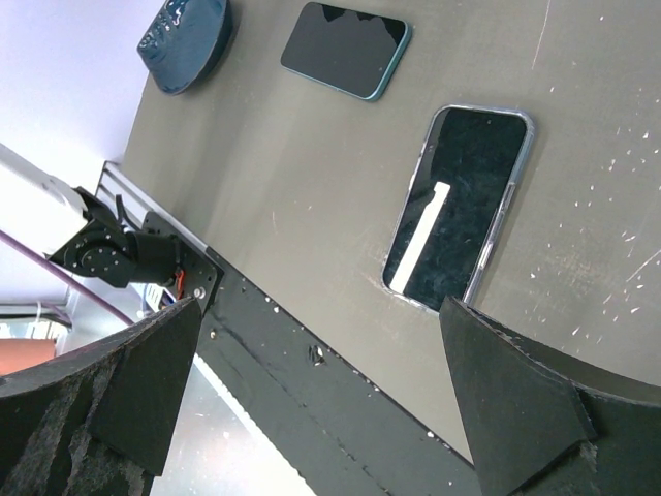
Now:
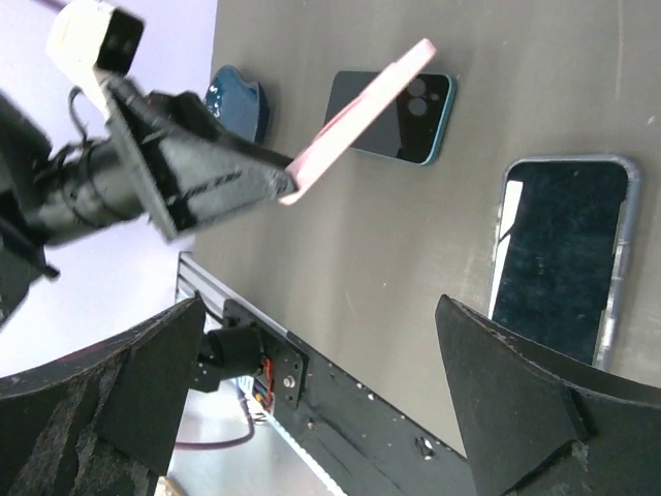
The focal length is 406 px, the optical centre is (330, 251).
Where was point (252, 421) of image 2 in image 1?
hidden
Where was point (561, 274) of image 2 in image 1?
[460, 205]
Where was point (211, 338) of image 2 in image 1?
[128, 236]
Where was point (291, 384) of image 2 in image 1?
[201, 295]
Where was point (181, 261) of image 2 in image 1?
[105, 171]
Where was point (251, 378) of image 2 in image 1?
[160, 290]
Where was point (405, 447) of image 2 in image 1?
[298, 355]
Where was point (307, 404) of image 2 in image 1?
[213, 315]
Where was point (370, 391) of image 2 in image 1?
[276, 304]
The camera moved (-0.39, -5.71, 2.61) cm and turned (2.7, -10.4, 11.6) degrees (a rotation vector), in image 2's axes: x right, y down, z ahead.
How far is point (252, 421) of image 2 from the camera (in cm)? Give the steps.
Same point in image 1: hidden, so can't triangulate
Depth ≈ 54.6 cm
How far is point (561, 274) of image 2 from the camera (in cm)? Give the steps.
Same point in image 1: (460, 205)
Lens distortion: small
With the camera's turn undone = (460, 205) rotated by (-2.7, 10.4, -11.6) degrees = (534, 187)
Parallax in y = 187 - 274 = -87 px
Pixels from centre = 187 - 251 = -64 px
Depth = (focal length × move down - pixels from centre × move ahead) / parallax = (406 × (-5.71) - (-64) × 2.61) / (-87) = (-2318.26 - (-167.04)) / (-87) = -2151.22 / (-87) = 24.7 cm
